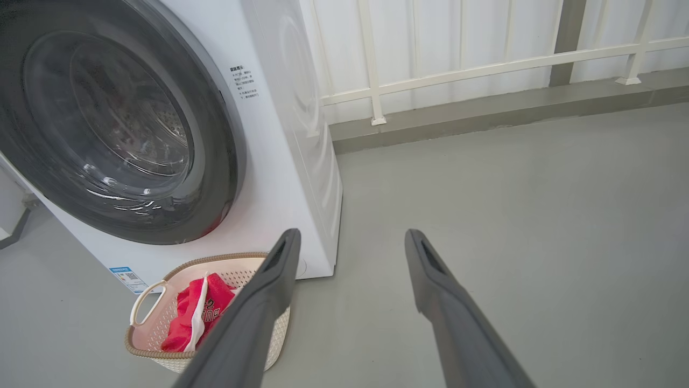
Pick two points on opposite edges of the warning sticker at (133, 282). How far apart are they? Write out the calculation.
True size ≈ 9.7 cm
Opposite edges: (118, 267), (142, 291)
Size in pixels = √((142 - 118)² + (291 - 267)²) = 34 px
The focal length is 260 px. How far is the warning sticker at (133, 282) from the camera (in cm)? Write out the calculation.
Distance from the camera = focal length · true size / size in pixels = 260 · 9.7 / 34 = 74.2 cm
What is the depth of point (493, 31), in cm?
118.3
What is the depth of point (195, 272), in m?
0.651
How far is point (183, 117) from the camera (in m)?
0.419
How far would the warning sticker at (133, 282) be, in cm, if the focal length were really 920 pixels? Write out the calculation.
Distance from the camera = focal length · true size / size in pixels = 920 · 9.7 / 34 = 262.5 cm
